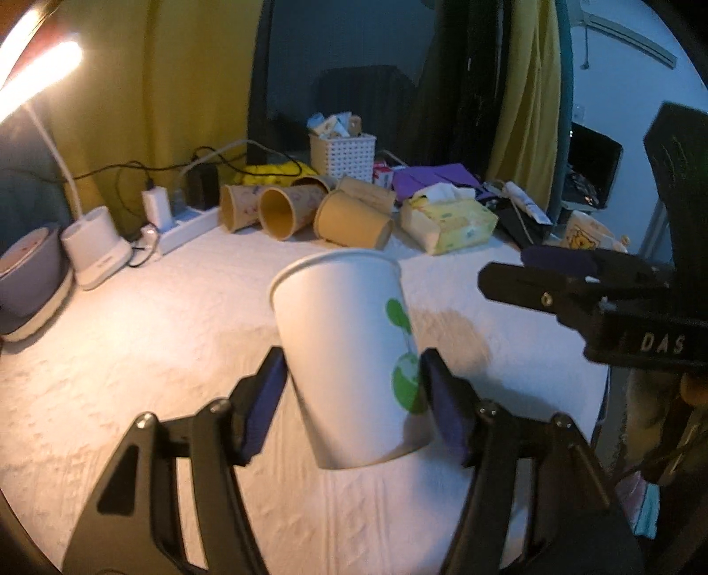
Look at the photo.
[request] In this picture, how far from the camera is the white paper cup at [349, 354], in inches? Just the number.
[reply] 3.7
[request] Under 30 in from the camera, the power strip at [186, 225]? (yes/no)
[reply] Yes.
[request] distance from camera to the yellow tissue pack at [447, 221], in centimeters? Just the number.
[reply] 32.1
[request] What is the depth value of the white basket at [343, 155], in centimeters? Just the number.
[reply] 42.7
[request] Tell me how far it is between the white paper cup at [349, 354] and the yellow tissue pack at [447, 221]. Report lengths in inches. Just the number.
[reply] 10.9
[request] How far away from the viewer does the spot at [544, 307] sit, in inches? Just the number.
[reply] 3.7
